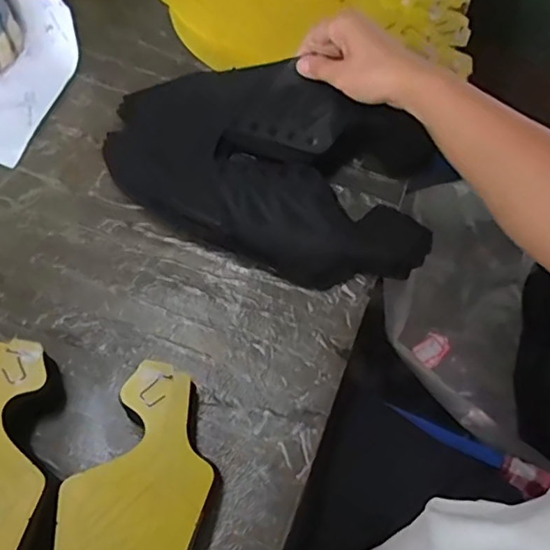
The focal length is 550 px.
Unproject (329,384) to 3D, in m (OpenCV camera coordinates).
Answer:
(0.046, 0.096, 0.467)

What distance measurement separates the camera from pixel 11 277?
1.619ft

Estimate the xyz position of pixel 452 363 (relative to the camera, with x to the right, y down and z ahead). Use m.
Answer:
(0.218, 0.115, 0.690)

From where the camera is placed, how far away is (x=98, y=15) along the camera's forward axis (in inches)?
26.05

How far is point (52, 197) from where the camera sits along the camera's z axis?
1.766 ft

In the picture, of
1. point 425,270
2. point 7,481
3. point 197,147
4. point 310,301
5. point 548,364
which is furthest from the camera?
point 425,270

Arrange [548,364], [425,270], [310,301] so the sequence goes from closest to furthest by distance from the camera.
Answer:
[310,301], [548,364], [425,270]

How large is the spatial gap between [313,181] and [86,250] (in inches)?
8.73

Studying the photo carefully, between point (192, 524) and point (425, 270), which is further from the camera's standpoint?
point (425, 270)

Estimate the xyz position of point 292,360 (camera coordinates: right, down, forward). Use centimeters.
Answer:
(1.4, 7.7, 47.5)

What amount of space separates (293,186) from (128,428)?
26.6 centimetres

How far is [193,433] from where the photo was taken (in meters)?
0.438

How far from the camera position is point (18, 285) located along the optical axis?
0.490m

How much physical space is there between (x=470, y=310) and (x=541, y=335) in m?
0.110

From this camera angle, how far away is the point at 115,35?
0.648 meters

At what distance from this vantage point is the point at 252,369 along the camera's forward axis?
468 mm

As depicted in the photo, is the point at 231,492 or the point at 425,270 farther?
the point at 425,270

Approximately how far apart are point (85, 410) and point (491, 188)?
376 millimetres

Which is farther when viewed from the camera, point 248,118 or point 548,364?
point 548,364

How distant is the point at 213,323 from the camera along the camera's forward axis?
486mm

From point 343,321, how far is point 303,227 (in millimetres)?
93

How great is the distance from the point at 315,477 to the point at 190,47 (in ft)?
1.613

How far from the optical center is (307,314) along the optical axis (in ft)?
1.633
